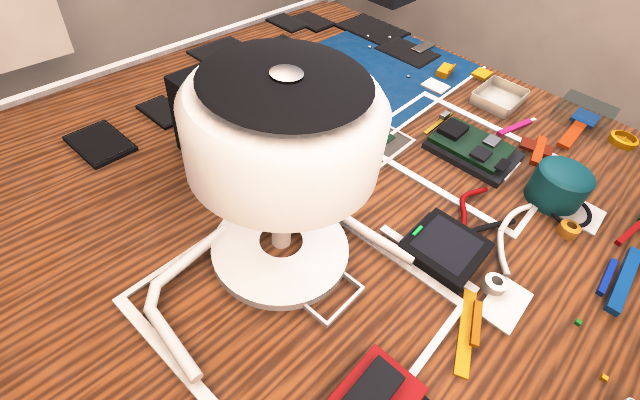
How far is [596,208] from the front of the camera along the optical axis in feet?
3.880

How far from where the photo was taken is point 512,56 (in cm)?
229.3

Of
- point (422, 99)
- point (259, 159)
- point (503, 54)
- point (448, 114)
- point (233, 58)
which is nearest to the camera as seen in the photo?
point (259, 159)

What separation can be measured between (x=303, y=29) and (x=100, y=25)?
0.875 metres

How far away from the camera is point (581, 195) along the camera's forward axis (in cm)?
109.2

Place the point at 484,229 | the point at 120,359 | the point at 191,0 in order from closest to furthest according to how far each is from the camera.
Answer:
1. the point at 120,359
2. the point at 484,229
3. the point at 191,0

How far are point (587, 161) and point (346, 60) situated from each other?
1037 millimetres

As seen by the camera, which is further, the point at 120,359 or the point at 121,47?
the point at 121,47

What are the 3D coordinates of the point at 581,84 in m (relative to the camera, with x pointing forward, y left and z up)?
(2.137, -1.335, 0.589)

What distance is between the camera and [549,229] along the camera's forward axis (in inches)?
44.13

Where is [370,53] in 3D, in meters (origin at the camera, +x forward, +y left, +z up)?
(1.740, -0.210, 0.609)

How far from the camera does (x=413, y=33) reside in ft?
8.594

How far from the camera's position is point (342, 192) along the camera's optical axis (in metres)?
0.645

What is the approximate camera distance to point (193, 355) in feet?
2.630

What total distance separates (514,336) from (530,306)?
97 mm

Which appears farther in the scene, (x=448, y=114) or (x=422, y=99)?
(x=422, y=99)

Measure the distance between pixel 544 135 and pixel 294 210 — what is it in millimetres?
1162

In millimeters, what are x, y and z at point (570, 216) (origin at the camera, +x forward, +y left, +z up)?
(1150, -688, -45)

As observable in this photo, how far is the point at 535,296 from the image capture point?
3.167ft

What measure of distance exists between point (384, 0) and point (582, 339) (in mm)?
1794

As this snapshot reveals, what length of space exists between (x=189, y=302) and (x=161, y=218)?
25.6 cm

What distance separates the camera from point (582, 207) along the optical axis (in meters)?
1.180

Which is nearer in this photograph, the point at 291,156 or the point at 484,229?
the point at 291,156
